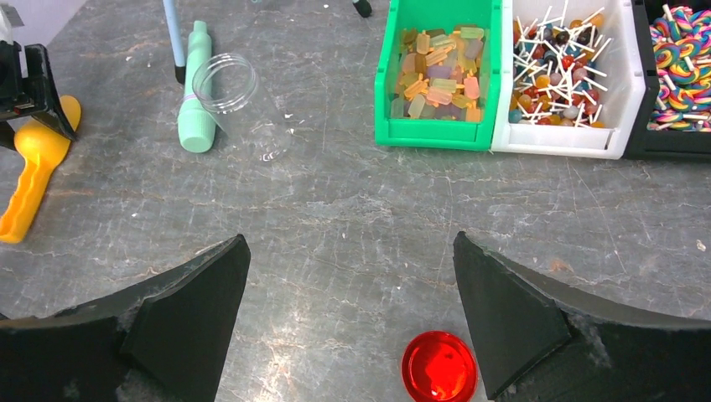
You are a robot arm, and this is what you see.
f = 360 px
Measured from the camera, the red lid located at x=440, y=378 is 0.313 metres away.
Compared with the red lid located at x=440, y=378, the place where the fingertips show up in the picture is higher.
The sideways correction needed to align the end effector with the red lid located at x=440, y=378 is 0.077 metres right.
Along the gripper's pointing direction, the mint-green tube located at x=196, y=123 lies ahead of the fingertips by 0.267 metres.
